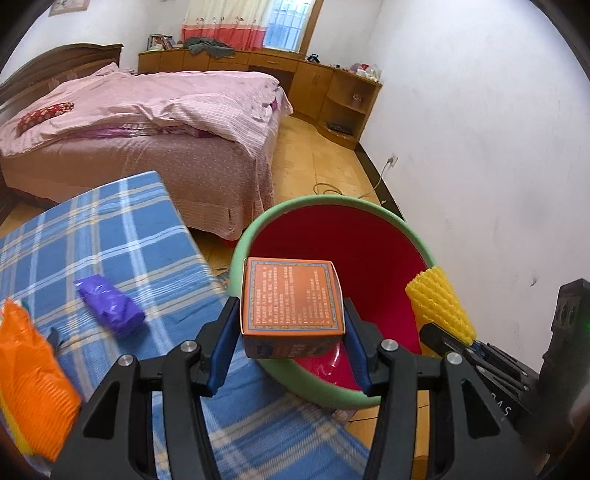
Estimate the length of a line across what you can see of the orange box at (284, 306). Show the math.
Real size ≈ 5.0 cm
Opposite edges: (240, 308), (343, 305)
Size in the image = √((343 - 240)² + (308 - 305)²) = 103 px
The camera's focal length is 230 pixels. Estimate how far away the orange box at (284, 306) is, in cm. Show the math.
Depth = focal length × real size / size in the image = 230 × 5.0 / 103 = 11.2 cm
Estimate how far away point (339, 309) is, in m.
0.107
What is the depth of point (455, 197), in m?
0.870
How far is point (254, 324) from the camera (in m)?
0.095
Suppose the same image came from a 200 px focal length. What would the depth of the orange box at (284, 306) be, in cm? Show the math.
Depth = focal length × real size / size in the image = 200 × 5.0 / 103 = 9.7 cm
